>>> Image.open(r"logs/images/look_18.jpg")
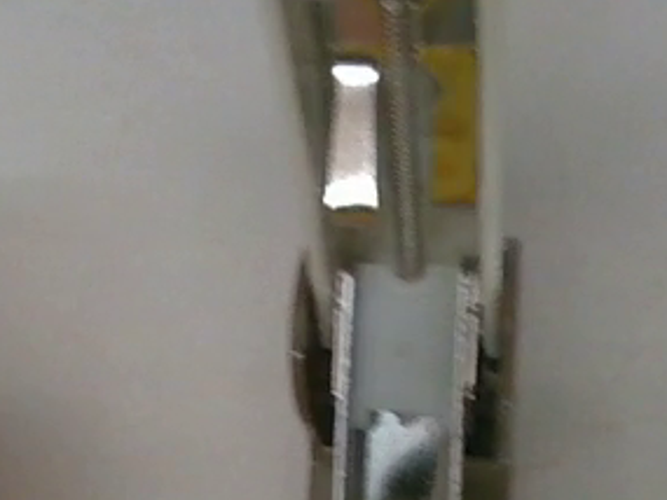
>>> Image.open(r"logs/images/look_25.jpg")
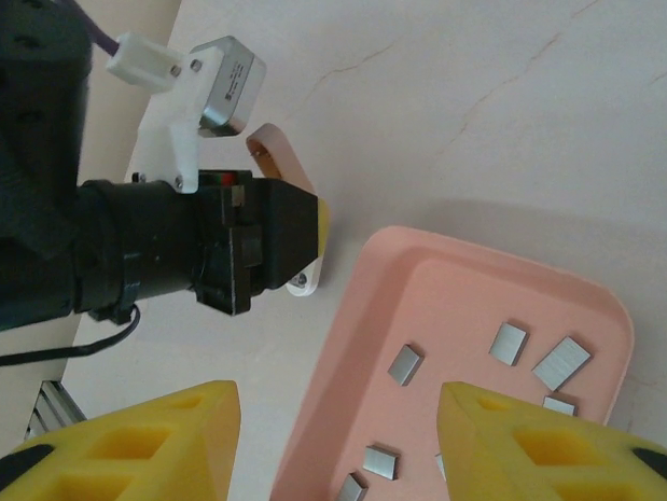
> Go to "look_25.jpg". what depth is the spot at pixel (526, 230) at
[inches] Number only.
8.6
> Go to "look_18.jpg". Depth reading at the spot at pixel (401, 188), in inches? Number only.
3.9
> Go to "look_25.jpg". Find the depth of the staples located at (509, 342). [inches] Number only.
8.0
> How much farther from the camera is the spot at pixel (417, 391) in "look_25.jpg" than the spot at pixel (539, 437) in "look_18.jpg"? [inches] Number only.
4.3
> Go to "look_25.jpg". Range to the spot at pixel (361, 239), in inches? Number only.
11.5
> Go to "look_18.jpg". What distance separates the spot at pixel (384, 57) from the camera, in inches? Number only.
3.5
